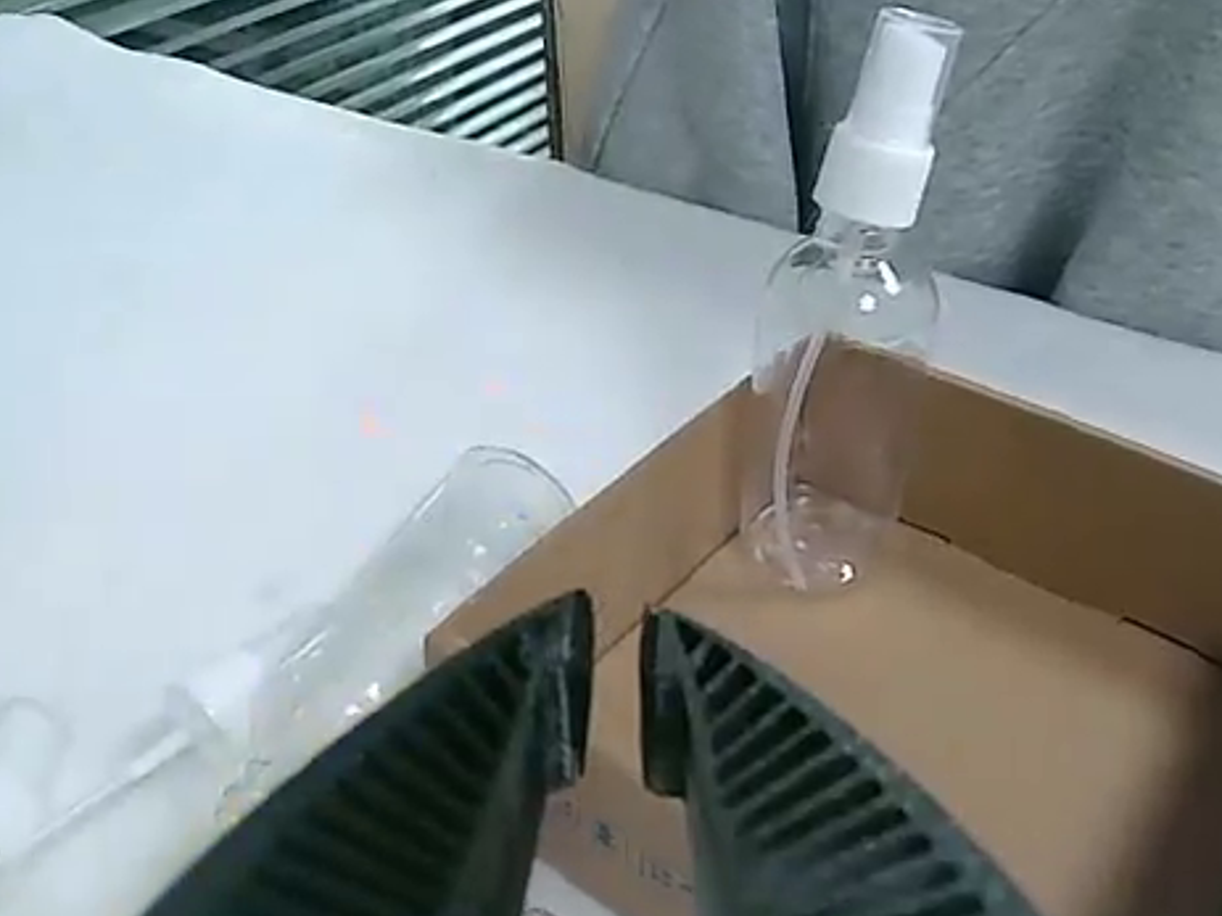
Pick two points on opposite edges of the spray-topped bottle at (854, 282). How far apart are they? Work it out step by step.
Physical size ≈ 15.6 cm
Edges: (796, 588), (907, 10)
Apparent size = √((907 − 796)² + (588 − 10)²) = 589 px
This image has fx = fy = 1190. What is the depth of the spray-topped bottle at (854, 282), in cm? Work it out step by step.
Distance = focal length × physical size / apparent size = 1190 × 15.6 / 589 = 31.5 cm
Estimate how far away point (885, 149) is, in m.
0.267
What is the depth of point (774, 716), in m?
0.115
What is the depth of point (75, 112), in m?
0.587
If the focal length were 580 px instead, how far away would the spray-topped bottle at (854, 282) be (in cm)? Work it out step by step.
Distance = focal length × physical size / apparent size = 580 × 15.6 / 589 = 15.4 cm
